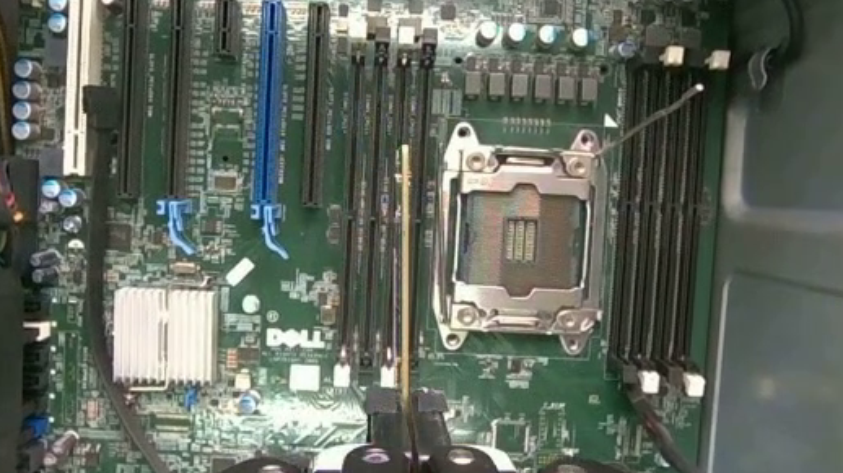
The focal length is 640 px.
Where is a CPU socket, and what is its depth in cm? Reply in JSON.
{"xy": [518, 262], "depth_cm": 29.2}
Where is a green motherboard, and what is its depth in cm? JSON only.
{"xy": [305, 335], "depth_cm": 29.4}
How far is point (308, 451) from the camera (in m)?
0.296
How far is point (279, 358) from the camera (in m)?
0.295
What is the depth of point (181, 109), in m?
0.287
